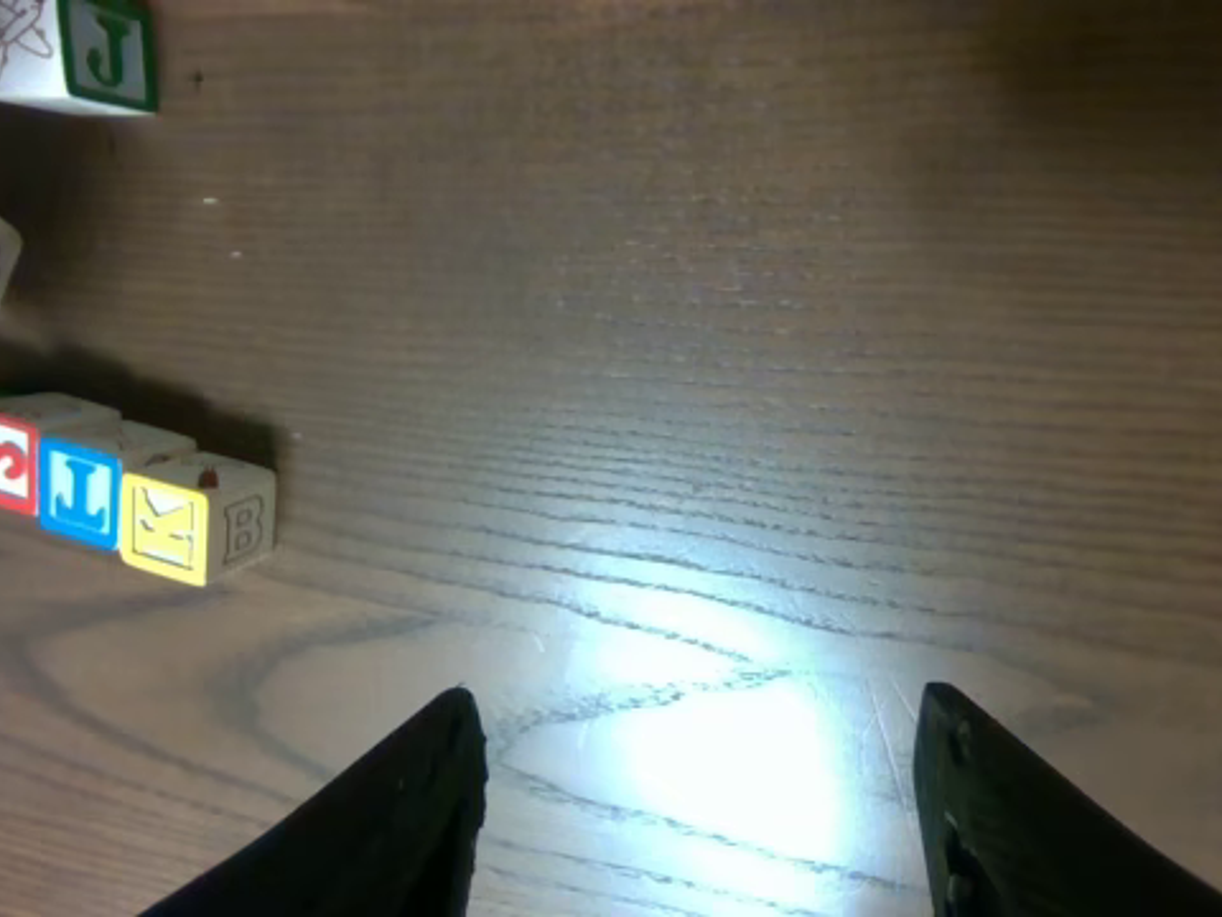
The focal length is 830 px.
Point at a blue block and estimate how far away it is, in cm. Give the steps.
Location: (77, 480)
Edges: (76, 540), (81, 446)
Size in the image = sqrt((81 - 76)^2 + (540 - 446)^2) = 94 px
True size: about 3.0 cm
Depth = focal length * true size / size in the image = 830 * 3.0 / 94 = 26.5 cm
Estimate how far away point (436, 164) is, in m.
0.233
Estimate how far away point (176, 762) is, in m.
0.300
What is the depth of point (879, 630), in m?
0.233
